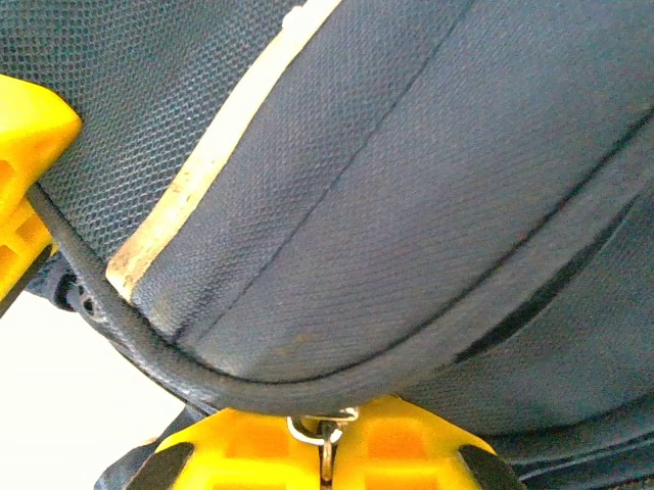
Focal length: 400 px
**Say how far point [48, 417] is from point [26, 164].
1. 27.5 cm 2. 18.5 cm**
2

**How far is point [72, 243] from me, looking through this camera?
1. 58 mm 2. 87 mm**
2

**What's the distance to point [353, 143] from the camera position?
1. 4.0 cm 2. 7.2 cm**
2

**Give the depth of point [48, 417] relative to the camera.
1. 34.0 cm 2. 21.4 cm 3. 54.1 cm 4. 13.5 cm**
2

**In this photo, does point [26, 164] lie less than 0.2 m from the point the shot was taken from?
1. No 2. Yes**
2

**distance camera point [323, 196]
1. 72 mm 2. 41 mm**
1

